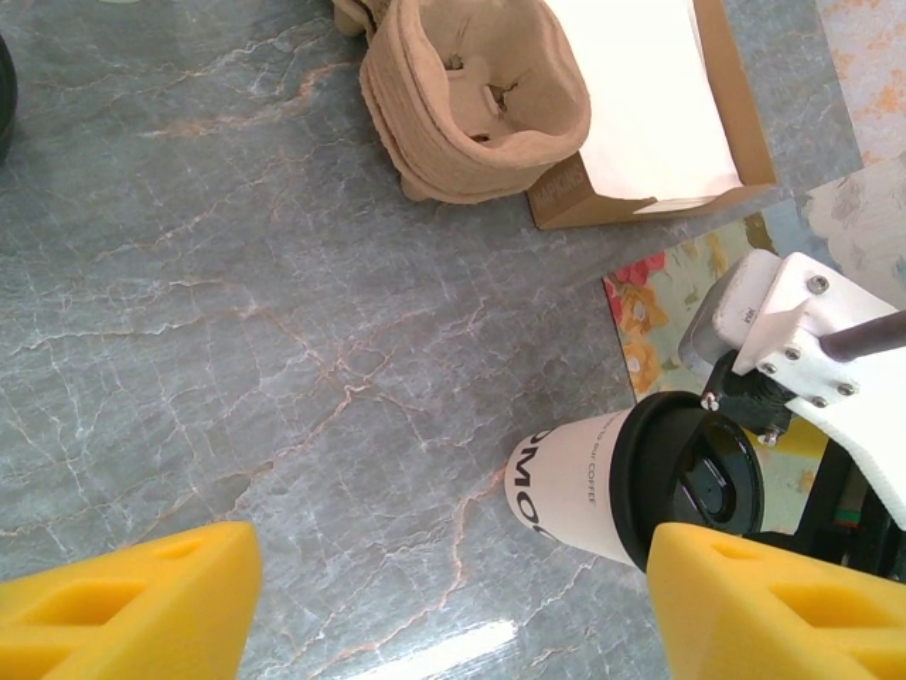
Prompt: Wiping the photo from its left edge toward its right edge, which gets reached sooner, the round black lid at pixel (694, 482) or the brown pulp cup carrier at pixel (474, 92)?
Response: The brown pulp cup carrier

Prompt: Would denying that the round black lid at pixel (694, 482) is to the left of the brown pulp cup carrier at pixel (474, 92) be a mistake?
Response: No

